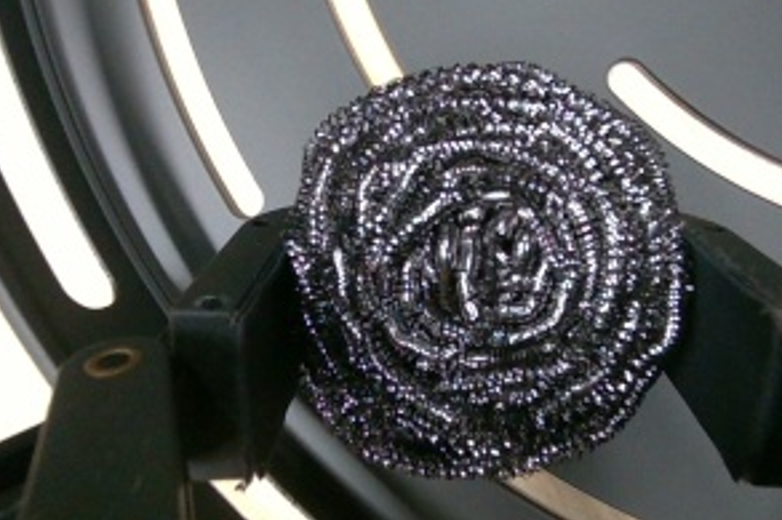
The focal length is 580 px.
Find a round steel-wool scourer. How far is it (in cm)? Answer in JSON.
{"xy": [487, 252], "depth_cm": 7.6}
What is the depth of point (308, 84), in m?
0.128
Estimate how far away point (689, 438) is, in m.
0.125
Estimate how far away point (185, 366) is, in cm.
6.7
